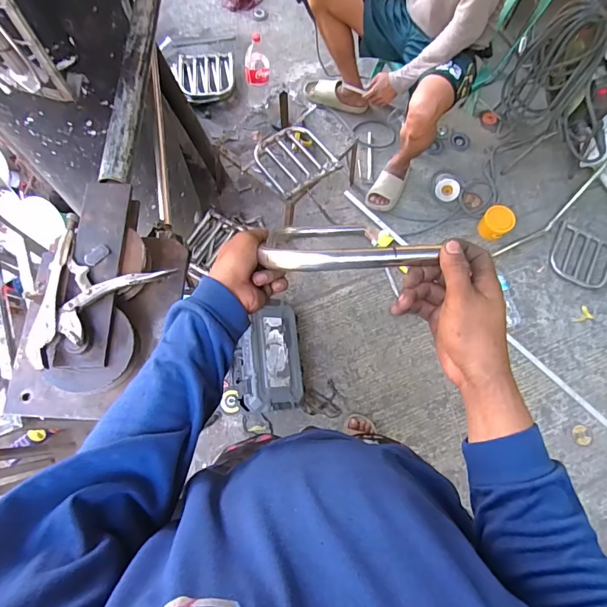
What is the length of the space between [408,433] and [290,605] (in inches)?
53.52

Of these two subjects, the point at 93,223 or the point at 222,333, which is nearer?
the point at 222,333

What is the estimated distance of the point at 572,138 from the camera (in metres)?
1.555

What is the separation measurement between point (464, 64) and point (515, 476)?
57.13 inches

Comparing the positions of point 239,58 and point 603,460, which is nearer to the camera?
point 603,460

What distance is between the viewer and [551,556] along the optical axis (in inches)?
12.76

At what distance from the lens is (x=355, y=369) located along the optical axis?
153.2 cm

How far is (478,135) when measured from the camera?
74.08 inches

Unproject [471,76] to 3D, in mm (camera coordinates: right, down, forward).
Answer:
(597, -803, 1459)

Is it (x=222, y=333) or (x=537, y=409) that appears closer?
(x=222, y=333)

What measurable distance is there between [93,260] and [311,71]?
1730mm

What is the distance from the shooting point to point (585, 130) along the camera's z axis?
1512 mm

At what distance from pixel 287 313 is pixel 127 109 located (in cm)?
87.8

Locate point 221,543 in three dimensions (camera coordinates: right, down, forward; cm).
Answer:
(-5.1, 14.9, 25.5)

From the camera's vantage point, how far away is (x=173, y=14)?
79.10 inches

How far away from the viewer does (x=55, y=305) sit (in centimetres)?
55.2

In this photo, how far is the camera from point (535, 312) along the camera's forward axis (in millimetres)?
1612

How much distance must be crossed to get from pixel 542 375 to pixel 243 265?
148.4 centimetres

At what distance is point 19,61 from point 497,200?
1685 millimetres

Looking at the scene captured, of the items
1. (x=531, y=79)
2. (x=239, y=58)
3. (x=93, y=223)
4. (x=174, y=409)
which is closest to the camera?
(x=174, y=409)

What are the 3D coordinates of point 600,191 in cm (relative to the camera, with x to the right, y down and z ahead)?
(126.7, -47.6, 175.5)

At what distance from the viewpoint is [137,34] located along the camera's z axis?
75.6cm

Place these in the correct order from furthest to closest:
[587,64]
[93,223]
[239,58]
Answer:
[239,58]
[587,64]
[93,223]
